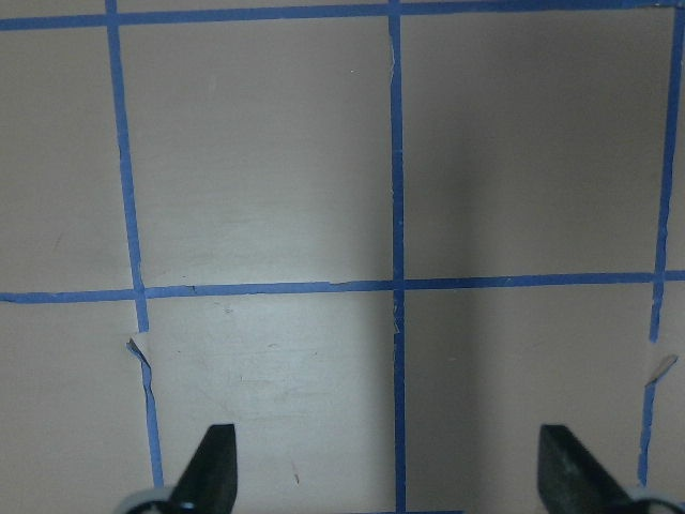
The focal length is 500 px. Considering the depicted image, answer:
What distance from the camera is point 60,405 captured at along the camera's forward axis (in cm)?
48.5

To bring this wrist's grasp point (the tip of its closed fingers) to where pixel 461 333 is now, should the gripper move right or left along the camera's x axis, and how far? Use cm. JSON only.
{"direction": "right", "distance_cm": 9.8}

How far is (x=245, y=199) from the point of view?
17.69 inches

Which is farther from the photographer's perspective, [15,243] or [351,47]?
[15,243]

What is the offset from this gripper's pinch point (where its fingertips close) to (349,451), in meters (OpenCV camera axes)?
(-0.008, 0.133, 0.332)

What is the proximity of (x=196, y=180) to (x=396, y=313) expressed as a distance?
0.722 ft

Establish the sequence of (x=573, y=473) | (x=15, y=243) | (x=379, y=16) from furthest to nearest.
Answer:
(x=15, y=243)
(x=379, y=16)
(x=573, y=473)

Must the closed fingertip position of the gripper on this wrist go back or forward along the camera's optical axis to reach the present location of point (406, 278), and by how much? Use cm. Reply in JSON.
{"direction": "forward", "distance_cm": 30.2}

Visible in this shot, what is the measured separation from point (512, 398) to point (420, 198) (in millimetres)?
216

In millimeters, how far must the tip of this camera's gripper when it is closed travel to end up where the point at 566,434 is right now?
55

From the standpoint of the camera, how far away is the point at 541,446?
0.474 ft

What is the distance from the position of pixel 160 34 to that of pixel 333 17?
5.88 inches

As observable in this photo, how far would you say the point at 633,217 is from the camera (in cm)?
45.3

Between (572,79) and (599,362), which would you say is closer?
(572,79)

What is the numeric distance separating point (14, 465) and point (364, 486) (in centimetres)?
35.3

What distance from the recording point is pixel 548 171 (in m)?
0.445

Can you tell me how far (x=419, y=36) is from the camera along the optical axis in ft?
1.395

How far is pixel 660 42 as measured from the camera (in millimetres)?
427

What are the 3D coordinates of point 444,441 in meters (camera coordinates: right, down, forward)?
(0.098, 0.181, 0.491)

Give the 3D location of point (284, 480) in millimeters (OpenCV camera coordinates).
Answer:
(-61, 222, 498)

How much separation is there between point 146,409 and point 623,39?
553 mm

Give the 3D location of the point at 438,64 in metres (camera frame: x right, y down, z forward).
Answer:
(0.080, -0.168, 0.429)

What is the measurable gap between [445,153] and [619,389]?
285 mm

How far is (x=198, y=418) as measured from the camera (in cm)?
48.7

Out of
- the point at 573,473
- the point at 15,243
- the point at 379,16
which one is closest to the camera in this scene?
the point at 573,473

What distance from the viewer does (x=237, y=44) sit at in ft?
1.399
